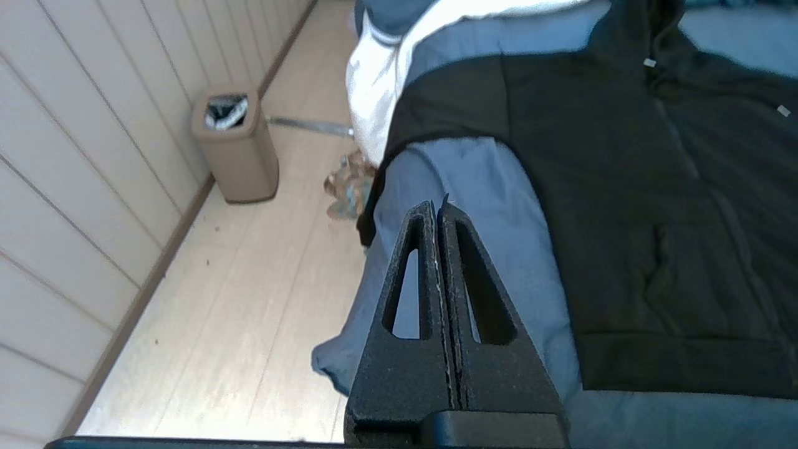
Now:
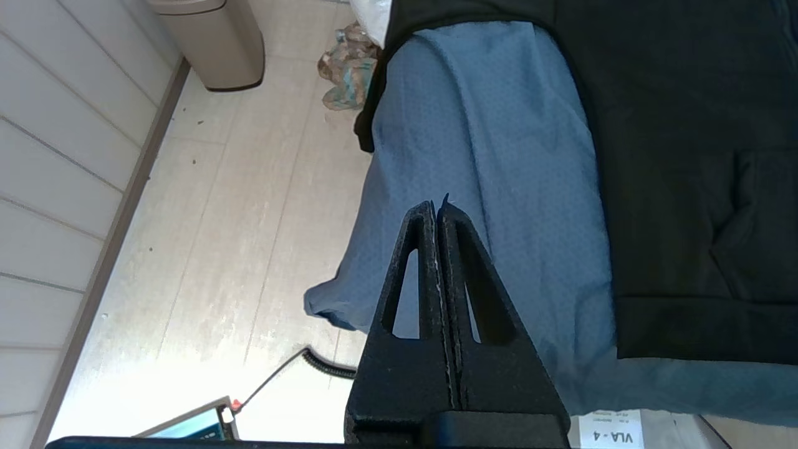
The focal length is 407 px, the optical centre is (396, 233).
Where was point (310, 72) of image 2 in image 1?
[317, 190]
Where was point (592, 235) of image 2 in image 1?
[551, 287]
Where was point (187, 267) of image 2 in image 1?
[189, 360]
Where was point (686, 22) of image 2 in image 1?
[605, 139]
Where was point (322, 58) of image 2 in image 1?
[327, 178]
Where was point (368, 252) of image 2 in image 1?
[370, 305]
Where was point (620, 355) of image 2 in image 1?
[585, 388]
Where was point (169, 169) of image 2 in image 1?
[184, 269]
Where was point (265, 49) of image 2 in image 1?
[280, 170]
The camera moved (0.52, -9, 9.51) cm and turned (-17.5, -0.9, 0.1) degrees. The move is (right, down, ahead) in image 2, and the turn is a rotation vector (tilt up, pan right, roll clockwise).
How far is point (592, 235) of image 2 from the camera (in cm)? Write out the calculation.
Same point in image 1: (551, 287)
Lens distortion: small
With the camera's turn undone = (551, 287) rotated by (17.5, 0.9, -0.1) degrees = (559, 161)
Disparity in y = 161 - 235 = -74 px
Pixels from centre = 161 - 233 = -72 px
Depth = (focal length * move down - pixels from centre * move ahead) / disparity = (407 * (-9) - (-72) * 9.51) / (-74) = (-3663 - (-684.72)) / (-74) = -2978.28 / (-74) = 40.2 cm
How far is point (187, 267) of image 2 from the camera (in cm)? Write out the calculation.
Same point in image 1: (189, 360)
Lens distortion: small
With the camera's turn undone = (189, 360) rotated by (17.5, 0.9, -0.1) degrees = (206, 232)
Disparity in y = 232 - 267 = -35 px
Pixels from centre = 232 - 233 = -1 px
Depth = (focal length * move down - pixels from centre * move ahead) / disparity = (407 * (-9) - (-1) * 9.51) / (-35) = (-3663 - (-9.51)) / (-35) = -3653.49 / (-35) = 104.4 cm
